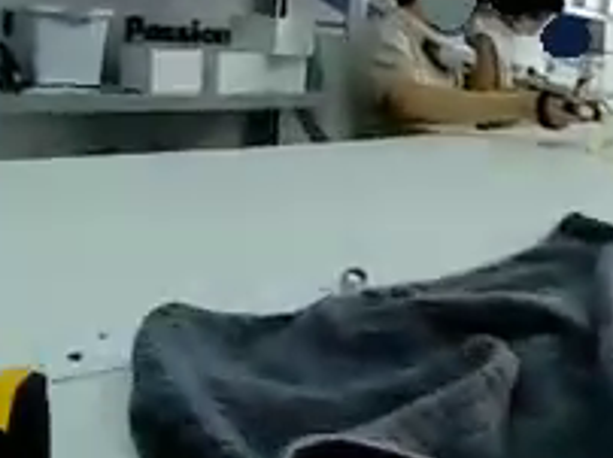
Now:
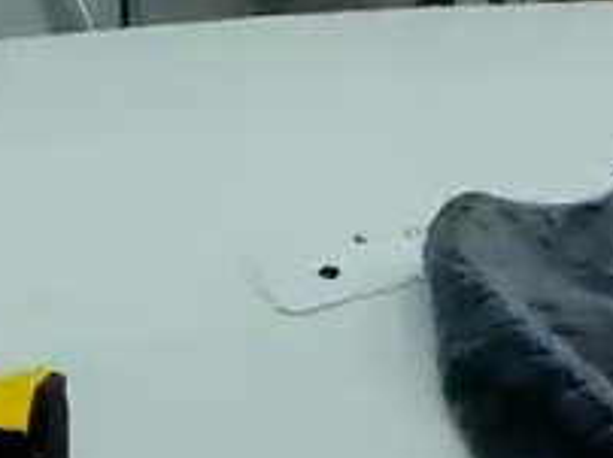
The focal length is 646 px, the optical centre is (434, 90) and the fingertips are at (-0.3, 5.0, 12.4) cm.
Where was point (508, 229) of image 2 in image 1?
[199, 330]
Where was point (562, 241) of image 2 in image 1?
[249, 340]
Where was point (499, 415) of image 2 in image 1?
[160, 451]
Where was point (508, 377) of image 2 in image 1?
[163, 425]
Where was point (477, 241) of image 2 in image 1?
[169, 337]
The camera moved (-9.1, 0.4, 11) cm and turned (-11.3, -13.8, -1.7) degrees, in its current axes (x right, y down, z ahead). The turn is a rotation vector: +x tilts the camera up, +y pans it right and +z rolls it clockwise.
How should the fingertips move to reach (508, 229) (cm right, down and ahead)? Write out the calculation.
Same point in image 1: (199, 330)
Lens distortion: too large to triangulate
Depth by eye ≈ 28.9 cm
Right of the camera ≈ 3.4 cm
Down from the camera ≈ 6.4 cm
From the fingertips = (right, down, depth) - fingertips = (3.4, 6.4, 28.9) - (-0.3, 5.0, 12.4) = (3.7, 1.4, 16.5) cm
Is that point where the fingertips would close? no
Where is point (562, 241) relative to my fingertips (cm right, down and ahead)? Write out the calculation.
Same point in image 1: (249, 340)
Lens distortion: too large to triangulate
Depth by eye ≈ 29.8 cm
Right of the camera ≈ 6.1 cm
Down from the camera ≈ 7.2 cm
From the fingertips = (right, down, depth) - fingertips = (6.1, 7.2, 29.8) - (-0.3, 5.0, 12.4) = (6.4, 2.2, 17.4) cm
Is that point where the fingertips would close? no
